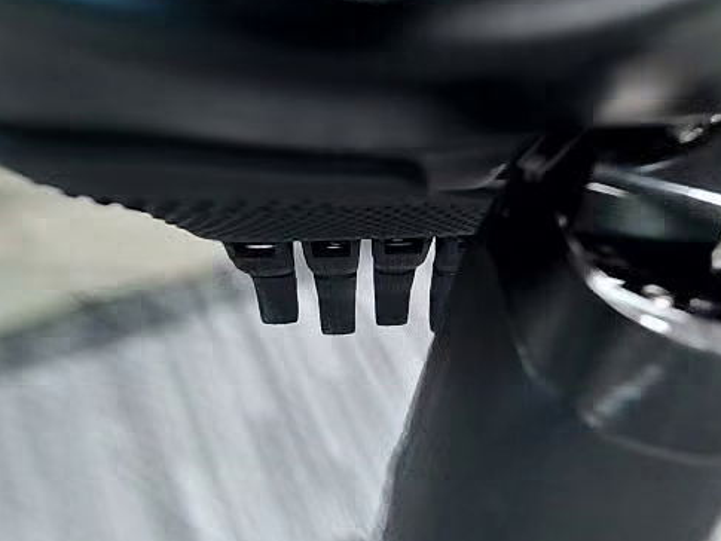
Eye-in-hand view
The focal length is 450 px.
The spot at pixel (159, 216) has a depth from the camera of 3 inches.
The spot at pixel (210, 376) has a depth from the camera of 28 inches.
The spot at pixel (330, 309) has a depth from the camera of 7 inches.
